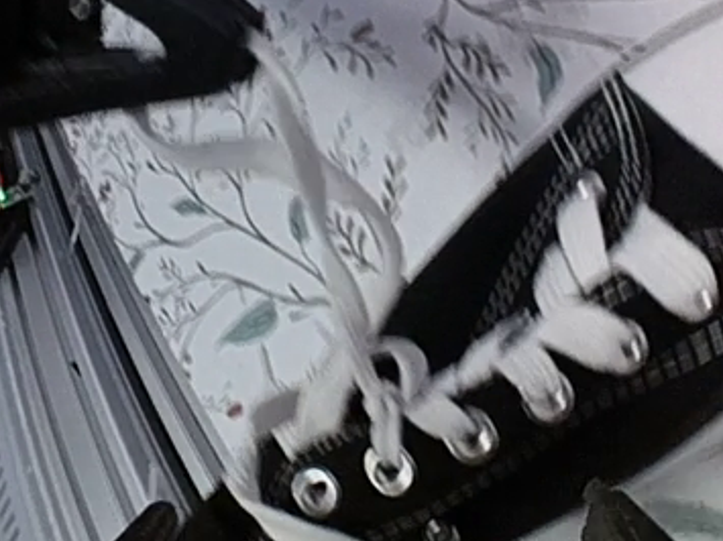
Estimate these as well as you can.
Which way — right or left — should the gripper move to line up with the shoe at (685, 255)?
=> right
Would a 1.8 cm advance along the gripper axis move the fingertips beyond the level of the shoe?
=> no
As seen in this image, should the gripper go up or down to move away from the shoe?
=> down
